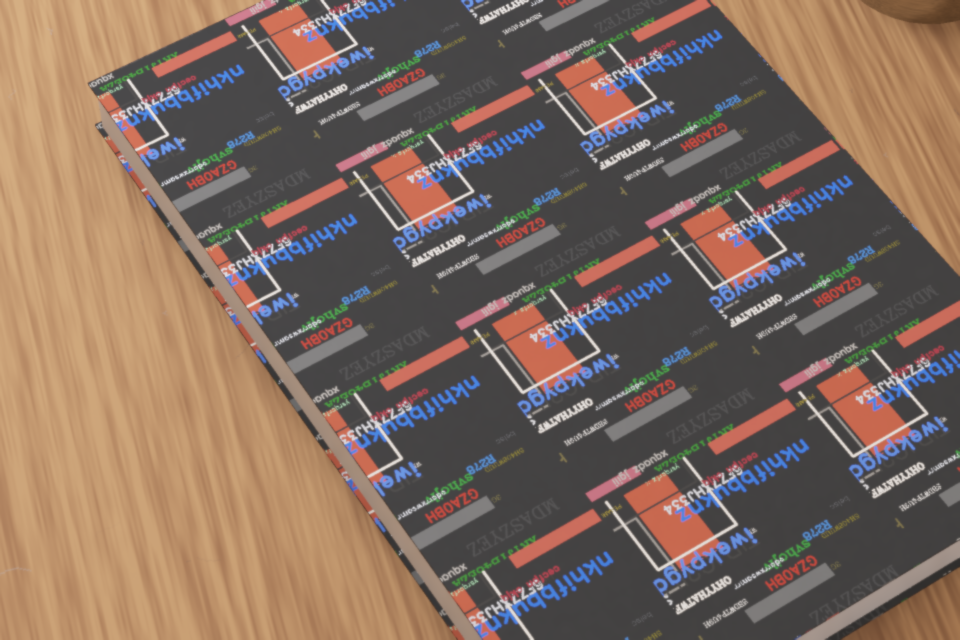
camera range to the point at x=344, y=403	66 cm
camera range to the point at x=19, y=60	75 cm
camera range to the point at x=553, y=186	70 cm
